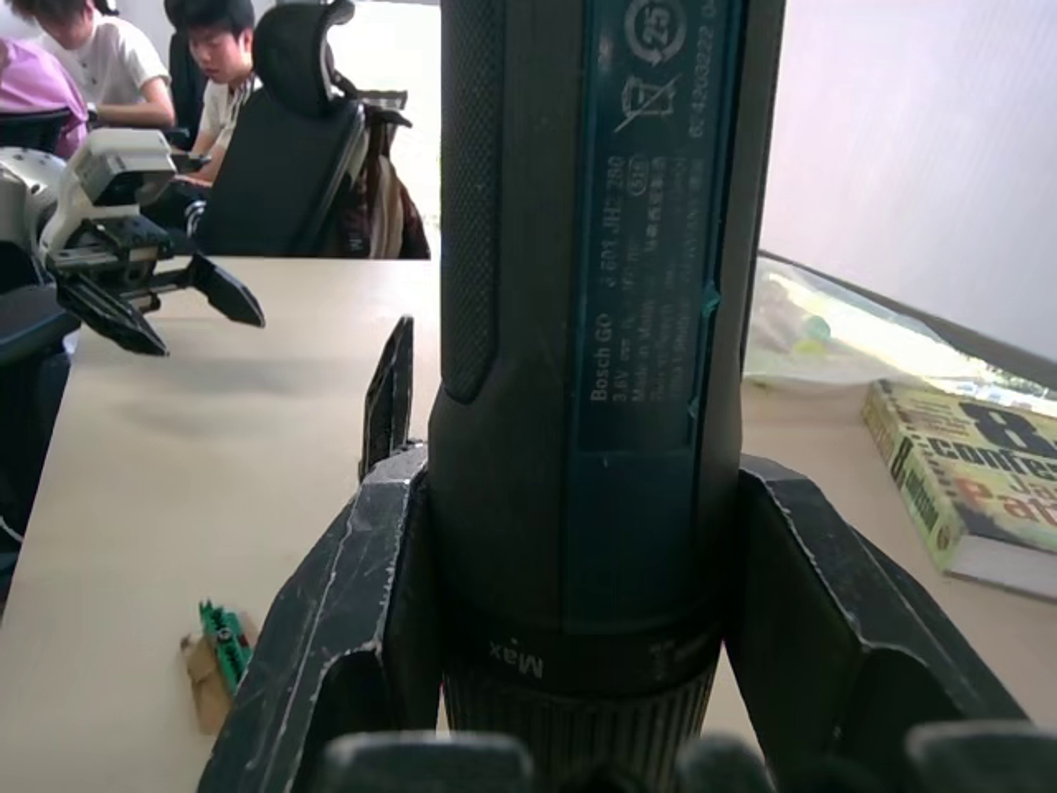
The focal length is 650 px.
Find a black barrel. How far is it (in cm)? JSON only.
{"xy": [585, 314], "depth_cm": 6.1}
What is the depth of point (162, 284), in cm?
43.7
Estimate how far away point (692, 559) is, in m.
0.071
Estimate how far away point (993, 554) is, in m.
0.337
